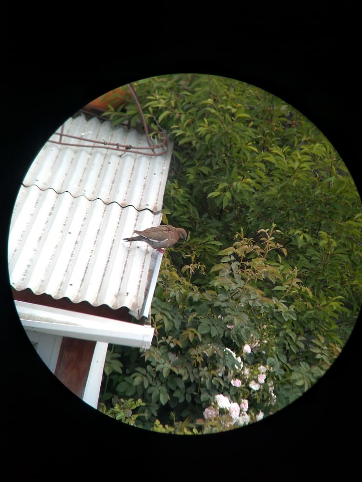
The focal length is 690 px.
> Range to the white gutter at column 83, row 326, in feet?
8.5 ft
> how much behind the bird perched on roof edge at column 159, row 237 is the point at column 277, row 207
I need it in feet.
2.4 ft
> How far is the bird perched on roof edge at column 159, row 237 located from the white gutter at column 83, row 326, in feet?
2.0 ft
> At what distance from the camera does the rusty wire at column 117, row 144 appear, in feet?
11.7 ft
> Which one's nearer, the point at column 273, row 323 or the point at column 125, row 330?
The point at column 125, row 330
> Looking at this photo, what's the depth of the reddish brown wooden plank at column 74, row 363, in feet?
9.4 ft
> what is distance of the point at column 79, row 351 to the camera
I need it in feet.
9.5 ft
